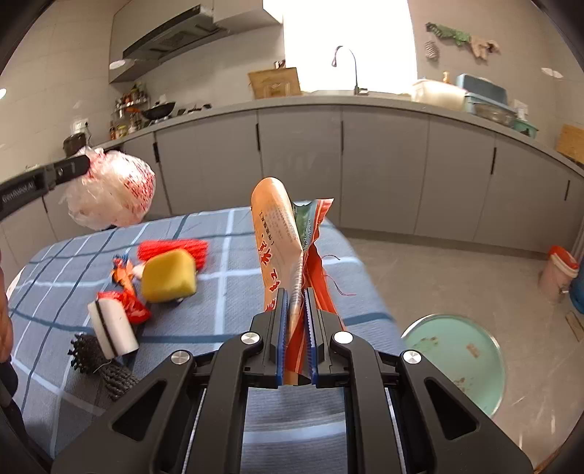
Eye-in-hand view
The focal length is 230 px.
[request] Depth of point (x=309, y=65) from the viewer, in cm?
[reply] About 124.5 cm from the camera.
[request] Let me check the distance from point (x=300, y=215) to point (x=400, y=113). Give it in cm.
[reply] About 100.1 cm apart.
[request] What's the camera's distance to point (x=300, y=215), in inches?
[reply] About 6.4 in.
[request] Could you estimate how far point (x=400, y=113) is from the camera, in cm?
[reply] Its depth is about 83.1 cm.
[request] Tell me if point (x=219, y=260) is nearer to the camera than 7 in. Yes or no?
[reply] No
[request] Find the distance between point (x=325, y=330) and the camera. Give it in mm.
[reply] Estimated at 84 mm.
